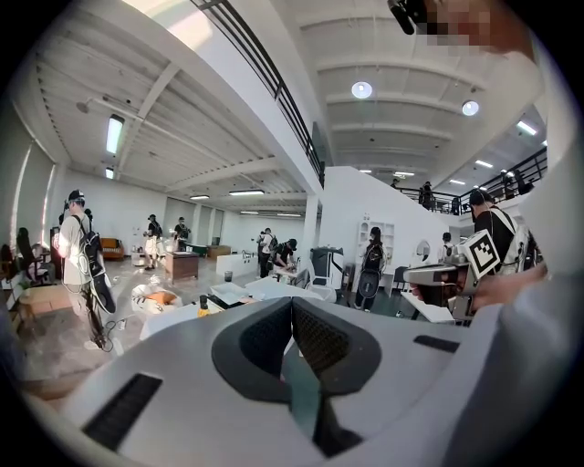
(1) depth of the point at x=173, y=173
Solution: It's about 3.05 meters away.
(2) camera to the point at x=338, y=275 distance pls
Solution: It's roughly 2.76 meters from the lens.
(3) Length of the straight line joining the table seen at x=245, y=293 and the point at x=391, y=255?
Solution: approx 3.89 meters
